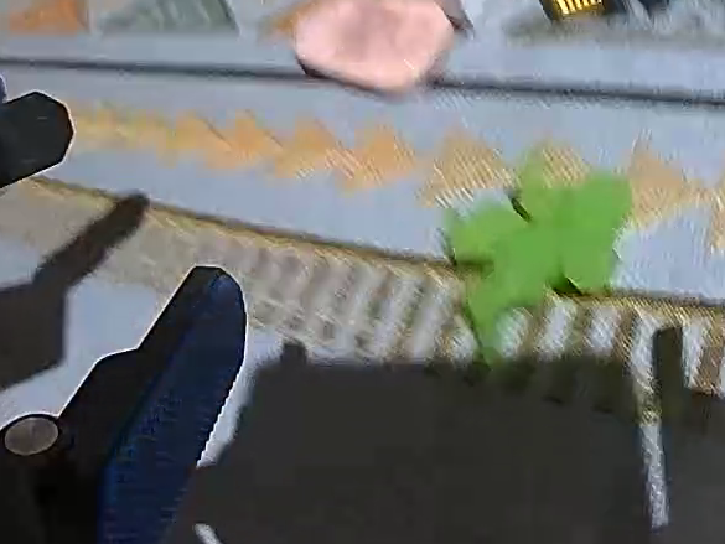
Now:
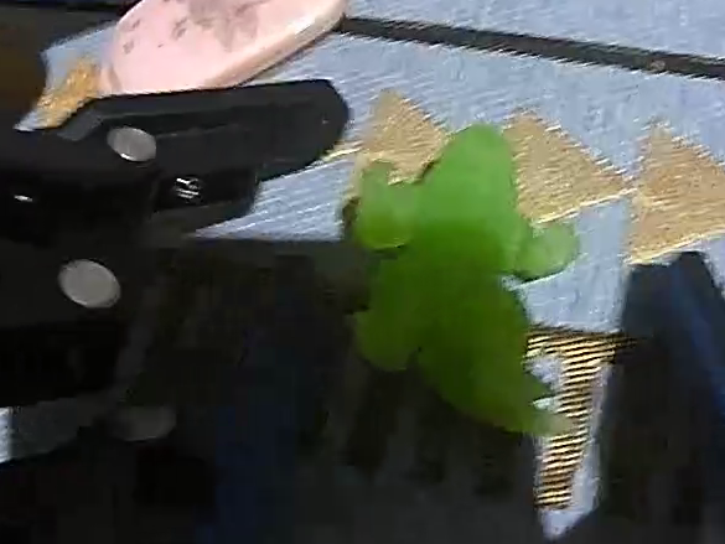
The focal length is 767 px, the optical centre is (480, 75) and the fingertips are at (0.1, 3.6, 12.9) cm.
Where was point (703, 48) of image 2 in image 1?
out of view
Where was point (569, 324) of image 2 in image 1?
[664, 293]
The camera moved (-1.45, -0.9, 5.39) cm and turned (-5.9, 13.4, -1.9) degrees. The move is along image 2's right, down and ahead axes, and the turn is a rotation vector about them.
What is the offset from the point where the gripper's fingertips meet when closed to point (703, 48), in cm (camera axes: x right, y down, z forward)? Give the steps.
Same point in image 1: out of view, so can't triangulate
Depth ≈ 15.4 cm
Right of the camera = (x − centre x) × depth / focal length = (703 − 480) × 15.4 / 767 = 4.5 cm
Down from the camera = (y − centre y) × depth / focal length = (48 − 75) × 15.4 / 767 = -0.5 cm
From the fingertips = (right, down, depth) − fingertips = (4.5, -0.5, 15.4) − (0.1, 3.6, 12.9) = (4.4, -4.1, 2.5) cm
Between the fingers? no
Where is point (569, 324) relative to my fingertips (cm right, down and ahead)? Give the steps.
Same point in image 1: (664, 293)
Lens distortion: small
Corrected for the turn = (664, 293) rotated by (5.9, -13.4, 1.9) degrees = (473, 208)
Disparity in y = 208 − 324 = -116 px
Pixels from centre = 208 − 75 = 133 px
Depth = (focal length × move down − pixels from centre × move ahead) / disparity = (767 × (-0.9) − 133 × 5.39) / (-116) = (-690.3 − 716.87) / (-116) = -1407.17 / (-116) = 12.1 cm
Right of the camera ≈ 1.5 cm
Down from the camera ≈ 4.1 cm
From the fingertips = (right, down, depth) − fingertips = (1.5, 4.1, 12.1) − (0.1, 3.6, 12.9) = (1.4, 0.5, -0.8) cm
Between the fingers? yes
